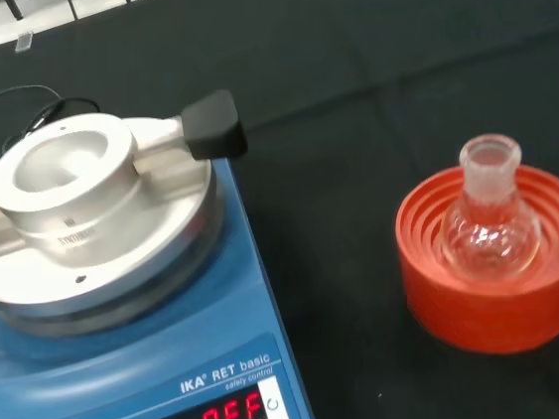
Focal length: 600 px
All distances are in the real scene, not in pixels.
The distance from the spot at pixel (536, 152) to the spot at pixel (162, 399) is 12 inches.
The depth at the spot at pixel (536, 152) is 16 inches.
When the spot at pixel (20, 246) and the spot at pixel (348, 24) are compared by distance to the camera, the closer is the spot at pixel (20, 246).
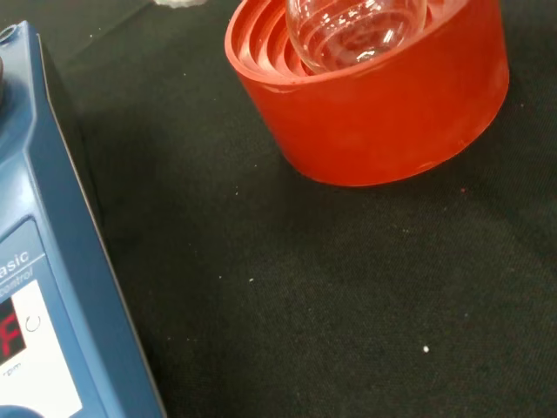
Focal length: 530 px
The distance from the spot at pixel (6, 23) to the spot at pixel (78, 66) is 7 inches.
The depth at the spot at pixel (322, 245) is 7 inches.
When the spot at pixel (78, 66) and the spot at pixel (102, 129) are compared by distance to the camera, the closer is the spot at pixel (102, 129).
